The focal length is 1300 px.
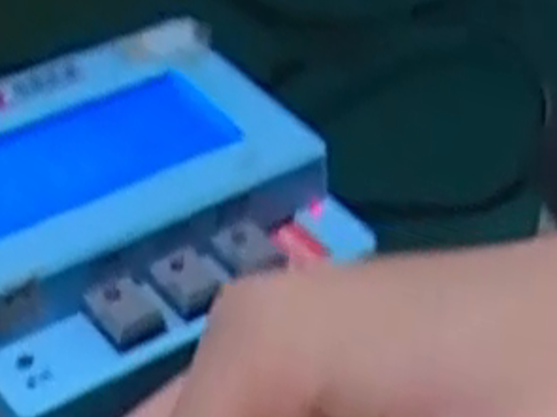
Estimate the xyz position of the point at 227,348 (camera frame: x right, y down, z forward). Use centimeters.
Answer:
(-0.7, 1.9, 17.6)

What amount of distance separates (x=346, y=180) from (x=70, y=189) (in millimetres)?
188

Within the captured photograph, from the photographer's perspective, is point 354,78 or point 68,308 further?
point 354,78

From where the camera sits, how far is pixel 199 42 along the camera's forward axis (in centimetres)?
37.2

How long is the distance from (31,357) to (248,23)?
21.7cm

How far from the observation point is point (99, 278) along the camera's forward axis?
12.40 inches

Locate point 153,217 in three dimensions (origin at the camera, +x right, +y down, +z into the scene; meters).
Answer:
(-0.030, 0.002, 0.324)

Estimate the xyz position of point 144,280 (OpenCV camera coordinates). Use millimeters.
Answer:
(-32, 17, 320)

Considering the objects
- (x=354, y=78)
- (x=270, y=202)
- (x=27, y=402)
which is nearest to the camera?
(x=27, y=402)

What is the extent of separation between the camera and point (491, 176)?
447mm

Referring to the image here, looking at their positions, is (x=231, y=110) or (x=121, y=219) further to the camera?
(x=231, y=110)

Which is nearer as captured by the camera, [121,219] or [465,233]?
[121,219]

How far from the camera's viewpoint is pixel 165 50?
37.1 cm

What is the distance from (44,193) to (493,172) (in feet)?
0.573

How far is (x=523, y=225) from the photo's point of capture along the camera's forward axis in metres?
0.393

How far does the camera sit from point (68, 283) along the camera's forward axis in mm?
312

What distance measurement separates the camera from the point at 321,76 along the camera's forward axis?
1.582 feet

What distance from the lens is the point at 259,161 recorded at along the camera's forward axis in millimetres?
337

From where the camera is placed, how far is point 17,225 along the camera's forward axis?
12.70 inches

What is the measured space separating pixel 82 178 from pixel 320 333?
176 mm

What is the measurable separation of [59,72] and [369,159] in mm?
156

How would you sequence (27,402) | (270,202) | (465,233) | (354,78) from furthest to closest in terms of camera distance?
1. (354,78)
2. (465,233)
3. (270,202)
4. (27,402)

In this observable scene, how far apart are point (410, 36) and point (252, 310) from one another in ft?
0.934
